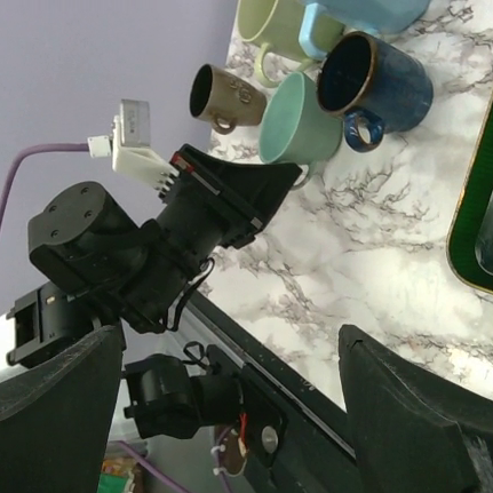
<question>From fingertips to the light green mug at (299,134), what's the distance? A rough figure will do.</question>
<answer>approx. 31 centimeters</answer>
<question>From fingertips to the dark green tray at (477,185), what's the distance? A rough figure will do.</question>
<answer>approx. 25 centimeters</answer>
<question>From fingertips to the light blue mug at (371,17), what's the distance? A rough figure will do.</question>
<answer>approx. 34 centimeters</answer>
